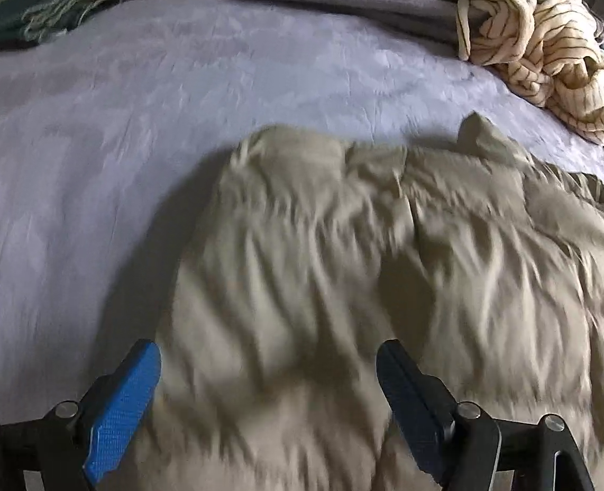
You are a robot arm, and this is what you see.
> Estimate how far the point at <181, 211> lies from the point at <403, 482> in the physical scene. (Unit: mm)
195 mm.
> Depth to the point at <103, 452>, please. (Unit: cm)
5.8 cm.
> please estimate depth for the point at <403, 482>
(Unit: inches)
4.4 in.
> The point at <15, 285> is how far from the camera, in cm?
14.3 cm.
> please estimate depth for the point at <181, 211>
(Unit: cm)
19.6 cm.
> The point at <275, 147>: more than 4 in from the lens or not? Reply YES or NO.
YES.
